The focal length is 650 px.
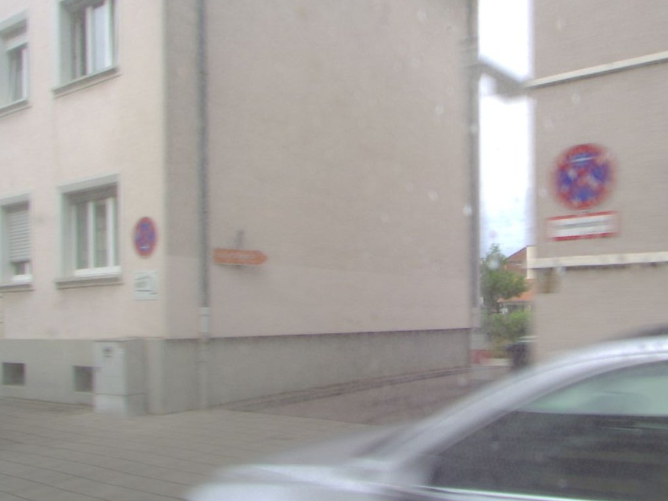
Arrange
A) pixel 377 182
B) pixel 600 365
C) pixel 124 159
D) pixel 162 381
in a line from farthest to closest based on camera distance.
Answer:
pixel 377 182 > pixel 124 159 > pixel 162 381 > pixel 600 365

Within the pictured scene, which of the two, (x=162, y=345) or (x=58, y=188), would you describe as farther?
(x=58, y=188)

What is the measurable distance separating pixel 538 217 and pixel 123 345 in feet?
21.4

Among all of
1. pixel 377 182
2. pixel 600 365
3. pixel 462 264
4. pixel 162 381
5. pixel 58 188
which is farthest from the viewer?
pixel 462 264

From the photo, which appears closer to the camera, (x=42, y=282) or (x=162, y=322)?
(x=162, y=322)

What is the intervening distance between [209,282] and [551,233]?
6.00 metres

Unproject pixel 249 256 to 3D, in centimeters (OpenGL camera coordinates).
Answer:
(-132, -10, -1094)

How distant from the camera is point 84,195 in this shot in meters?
11.9

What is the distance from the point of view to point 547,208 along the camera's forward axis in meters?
5.83

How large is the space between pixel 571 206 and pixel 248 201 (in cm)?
660

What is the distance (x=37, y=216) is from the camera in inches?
491

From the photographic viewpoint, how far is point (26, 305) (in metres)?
12.6

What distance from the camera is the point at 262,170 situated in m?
11.5

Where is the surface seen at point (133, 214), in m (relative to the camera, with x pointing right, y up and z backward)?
(-2.96, 0.49, -10.60)

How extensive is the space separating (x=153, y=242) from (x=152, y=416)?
244 centimetres

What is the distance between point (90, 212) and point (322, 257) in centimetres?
403

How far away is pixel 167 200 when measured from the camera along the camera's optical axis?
10.1 meters

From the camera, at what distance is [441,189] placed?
15841 mm

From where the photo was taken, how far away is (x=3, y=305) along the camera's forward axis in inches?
516

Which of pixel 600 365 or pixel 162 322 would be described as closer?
pixel 600 365

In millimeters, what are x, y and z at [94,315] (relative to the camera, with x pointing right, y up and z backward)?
(-3791, -1043, -11235)

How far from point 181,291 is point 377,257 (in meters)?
4.79

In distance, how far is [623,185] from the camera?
5385mm
